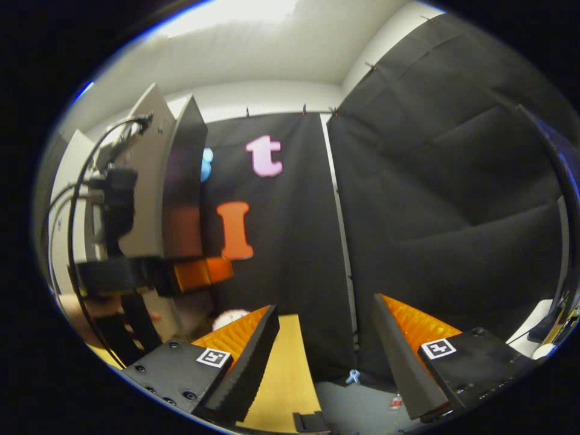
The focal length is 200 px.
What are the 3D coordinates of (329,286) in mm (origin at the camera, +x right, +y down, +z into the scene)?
(211, 434, 997)

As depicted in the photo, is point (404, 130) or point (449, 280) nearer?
point (449, 280)

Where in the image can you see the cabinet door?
[142, 187]

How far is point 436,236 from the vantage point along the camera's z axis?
578 mm

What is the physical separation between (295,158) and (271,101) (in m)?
1.30

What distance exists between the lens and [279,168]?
1.14 metres

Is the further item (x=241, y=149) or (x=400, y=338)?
(x=241, y=149)

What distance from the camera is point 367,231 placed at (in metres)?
0.99

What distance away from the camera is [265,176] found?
1.12 m

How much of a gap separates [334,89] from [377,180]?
2130mm

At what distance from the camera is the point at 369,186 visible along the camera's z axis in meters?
0.98

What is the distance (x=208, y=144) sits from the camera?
3.673ft

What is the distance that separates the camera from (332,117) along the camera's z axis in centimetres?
127.6

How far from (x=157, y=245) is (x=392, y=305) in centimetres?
65.0

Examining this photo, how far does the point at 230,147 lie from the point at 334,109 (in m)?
0.86

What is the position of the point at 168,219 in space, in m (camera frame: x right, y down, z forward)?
(-0.434, 0.005, 0.591)

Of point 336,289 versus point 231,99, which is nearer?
point 336,289

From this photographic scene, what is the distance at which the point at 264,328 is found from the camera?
0.358ft
